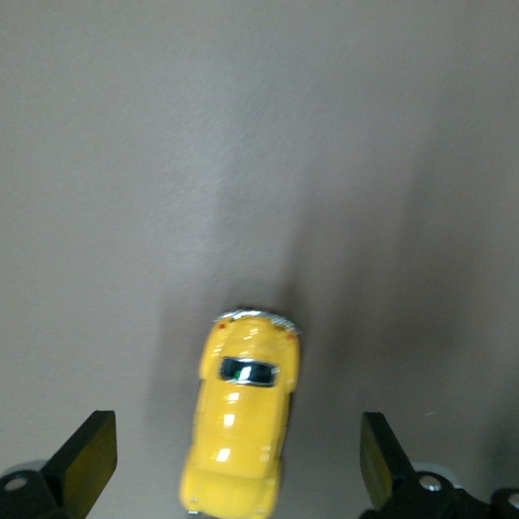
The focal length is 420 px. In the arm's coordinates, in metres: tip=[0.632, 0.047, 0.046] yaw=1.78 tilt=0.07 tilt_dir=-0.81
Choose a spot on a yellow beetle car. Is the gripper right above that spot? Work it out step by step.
Yellow beetle car: pixel (249, 362)
Spot straight below the gripper: (245, 397)
Offset right in the image ≈ 0.001 m
Offset up in the image ≈ 0.015 m
Image right, in the arm's axes = (cos(yaw), sin(yaw)) = (cos(1.78), sin(1.78)) = (-0.208, 0.978)
Image up, in the arm's axes = (-sin(yaw), cos(yaw)) = (-0.978, -0.208)
Move = offset right · image right + offset up · image up = 0.001 · (-0.208, 0.978) + 0.015 · (-0.978, -0.208) = (-0.015, -0.002) m
Goal = tip + move = (0.632, 0.047) + (-0.015, -0.002) = (0.617, 0.045) m
Distance to move = √((-0.015)² + (-0.002)²) = 0.015 m
Lined up (within 0.02 m)? 0.015 < 0.02, so yes
